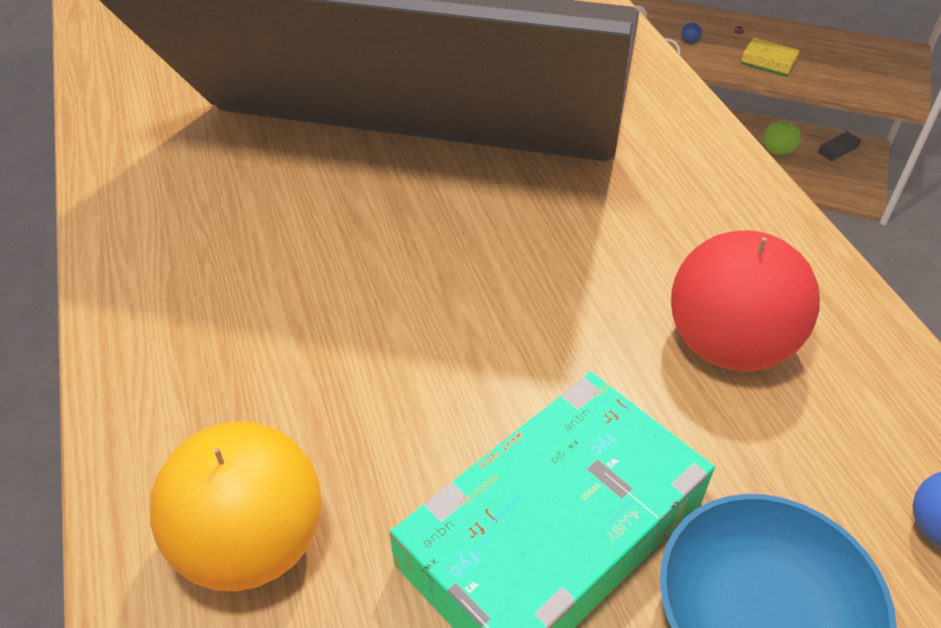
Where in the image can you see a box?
(551,514)

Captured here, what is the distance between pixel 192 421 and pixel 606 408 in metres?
0.230

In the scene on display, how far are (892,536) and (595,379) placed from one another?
0.168 m

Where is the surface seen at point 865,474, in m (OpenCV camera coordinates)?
(0.211, 0.086, 0.469)

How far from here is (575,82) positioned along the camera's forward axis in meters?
0.523

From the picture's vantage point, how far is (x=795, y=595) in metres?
0.420

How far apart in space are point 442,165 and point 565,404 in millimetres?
257

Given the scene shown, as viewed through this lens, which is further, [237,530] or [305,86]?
[305,86]

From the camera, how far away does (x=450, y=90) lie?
57.1 cm

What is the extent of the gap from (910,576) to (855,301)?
0.187 m

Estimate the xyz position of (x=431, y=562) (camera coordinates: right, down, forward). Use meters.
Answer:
(-0.018, 0.112, 0.397)

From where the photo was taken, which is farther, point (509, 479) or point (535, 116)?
point (535, 116)

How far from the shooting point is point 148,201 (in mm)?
620

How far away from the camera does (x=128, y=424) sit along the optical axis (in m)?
0.491

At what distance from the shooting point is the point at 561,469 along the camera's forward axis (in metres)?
0.430

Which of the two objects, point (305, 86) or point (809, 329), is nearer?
point (809, 329)

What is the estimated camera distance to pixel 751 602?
0.417m

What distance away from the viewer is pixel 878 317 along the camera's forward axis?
54.6 cm
